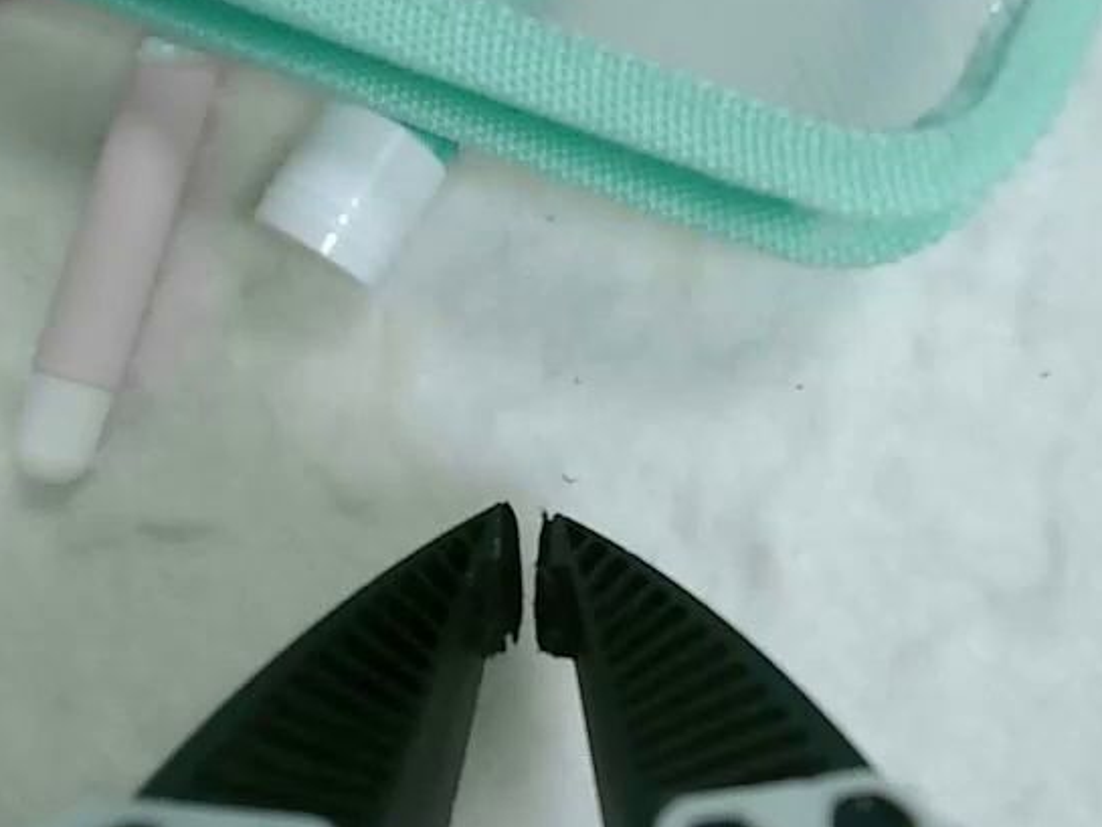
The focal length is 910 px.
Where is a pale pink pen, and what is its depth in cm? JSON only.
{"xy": [120, 247], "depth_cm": 14.9}
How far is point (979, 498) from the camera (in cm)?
15.1
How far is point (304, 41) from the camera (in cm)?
14.5
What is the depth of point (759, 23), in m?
0.161
